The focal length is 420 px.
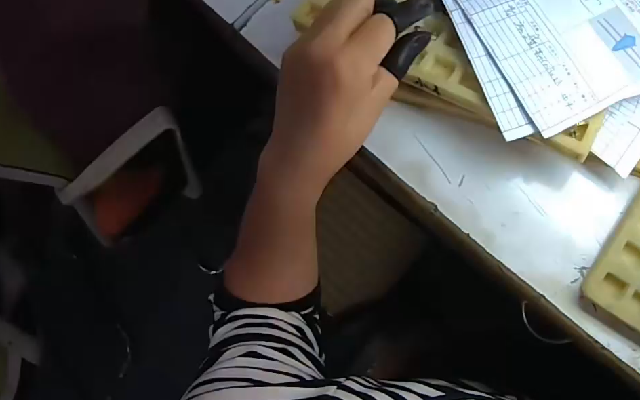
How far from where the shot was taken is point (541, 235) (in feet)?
0.852

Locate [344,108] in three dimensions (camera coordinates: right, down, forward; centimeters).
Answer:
(1.4, -5.2, 23.2)

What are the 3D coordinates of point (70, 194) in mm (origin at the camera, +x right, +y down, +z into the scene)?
(-465, 6, 668)

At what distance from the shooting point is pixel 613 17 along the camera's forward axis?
22.0cm

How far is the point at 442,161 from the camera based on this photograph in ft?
0.988

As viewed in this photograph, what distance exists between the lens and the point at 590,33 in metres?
0.226

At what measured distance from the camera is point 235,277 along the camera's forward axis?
348 mm

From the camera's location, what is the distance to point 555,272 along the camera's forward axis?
0.823ft

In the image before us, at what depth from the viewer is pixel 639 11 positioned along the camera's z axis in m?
0.211

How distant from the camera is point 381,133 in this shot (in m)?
0.327

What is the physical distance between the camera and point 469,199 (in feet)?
0.936
